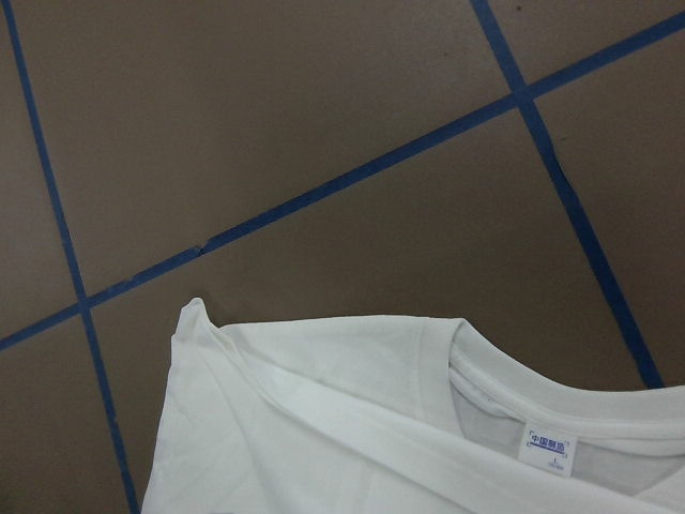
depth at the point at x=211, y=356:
14.7 inches
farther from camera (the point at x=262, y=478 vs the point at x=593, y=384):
The point at x=262, y=478
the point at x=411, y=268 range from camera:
13.3 inches
